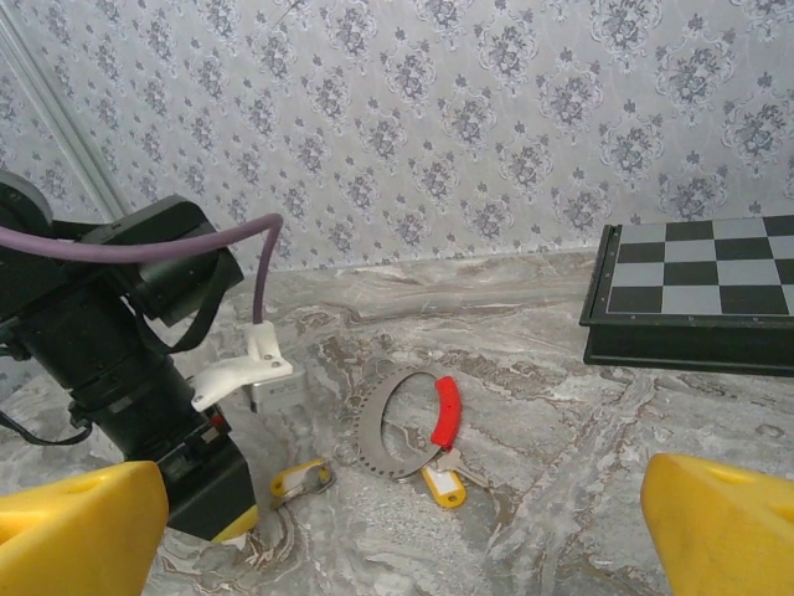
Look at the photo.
What distance along the pointing axis separates the jaws from the curved red tag? Answer in cm. Just the number.
Answer:
25.3
How far apart sideways are the gripper tips and the curved red tag, and in what direction? Answer in cm. Just the number. Count right as positive.
Answer:
3.8
